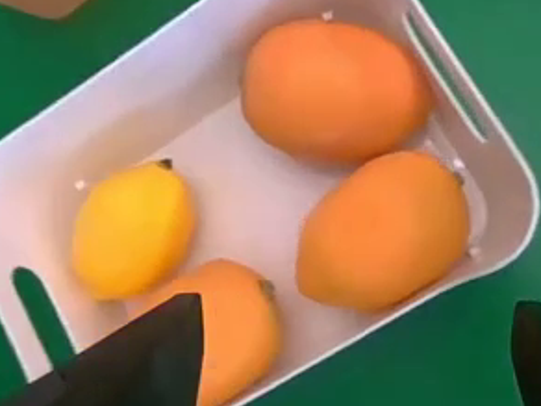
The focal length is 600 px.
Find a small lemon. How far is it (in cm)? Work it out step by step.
Pixel: (130, 228)
Edges: (70, 252), (195, 211)
Size in pixels = √((195 − 70)² + (252 − 211)²) = 132 px
Real size ≈ 5.6 cm
Depth = focal length × real size ÷ size in pixels = 600 × 5.6 ÷ 132 = 25.5 cm
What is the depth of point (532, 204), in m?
0.190
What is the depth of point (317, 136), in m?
0.238
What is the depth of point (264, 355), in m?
0.240
